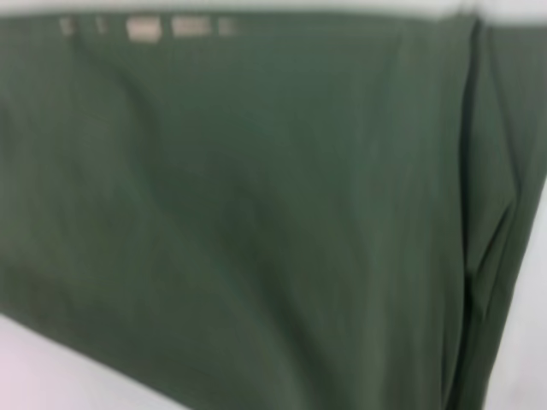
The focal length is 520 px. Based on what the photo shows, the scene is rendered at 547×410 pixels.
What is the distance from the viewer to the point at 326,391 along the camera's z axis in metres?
0.274

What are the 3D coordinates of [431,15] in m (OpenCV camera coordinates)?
(0.084, -0.105, 0.287)

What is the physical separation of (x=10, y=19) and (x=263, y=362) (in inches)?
15.04

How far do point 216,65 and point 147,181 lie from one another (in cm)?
9.1

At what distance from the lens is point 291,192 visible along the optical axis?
0.304m

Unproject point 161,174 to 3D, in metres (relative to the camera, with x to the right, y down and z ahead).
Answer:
(-0.079, -0.022, 0.351)

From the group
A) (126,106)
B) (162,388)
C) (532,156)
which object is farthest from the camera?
(126,106)

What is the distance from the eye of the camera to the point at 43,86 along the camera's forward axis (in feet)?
1.380

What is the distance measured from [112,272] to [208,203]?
0.276 ft

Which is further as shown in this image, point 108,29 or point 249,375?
point 108,29

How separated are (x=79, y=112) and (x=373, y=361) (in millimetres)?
279

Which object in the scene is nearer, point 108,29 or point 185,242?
point 185,242

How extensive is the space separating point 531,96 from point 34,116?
0.357 m

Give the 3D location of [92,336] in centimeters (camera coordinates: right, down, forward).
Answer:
(-12.3, 8.6, 34.5)

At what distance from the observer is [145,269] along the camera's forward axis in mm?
337

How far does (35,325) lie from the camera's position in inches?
14.54

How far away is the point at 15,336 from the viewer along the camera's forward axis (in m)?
0.377

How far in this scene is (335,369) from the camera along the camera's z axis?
275mm

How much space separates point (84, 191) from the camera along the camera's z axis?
375 mm

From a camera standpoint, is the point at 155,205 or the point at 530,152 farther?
the point at 155,205

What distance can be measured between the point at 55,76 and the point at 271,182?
0.221m

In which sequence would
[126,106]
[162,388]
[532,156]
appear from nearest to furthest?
[532,156], [162,388], [126,106]

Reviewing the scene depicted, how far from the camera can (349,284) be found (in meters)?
0.282
